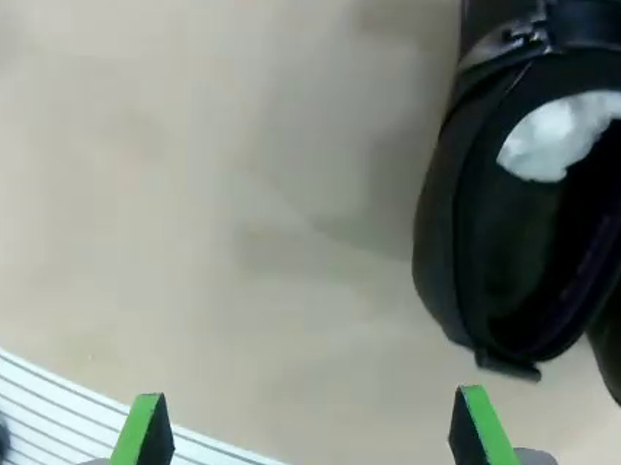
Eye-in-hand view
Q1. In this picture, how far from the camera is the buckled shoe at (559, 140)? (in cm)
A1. 17.9

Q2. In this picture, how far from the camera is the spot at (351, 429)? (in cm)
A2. 31.6

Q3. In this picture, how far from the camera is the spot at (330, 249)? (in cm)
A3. 27.2

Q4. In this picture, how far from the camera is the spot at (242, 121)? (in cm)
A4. 25.1

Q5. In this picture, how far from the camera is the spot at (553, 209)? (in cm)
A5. 20.0

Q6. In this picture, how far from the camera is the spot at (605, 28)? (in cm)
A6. 14.3

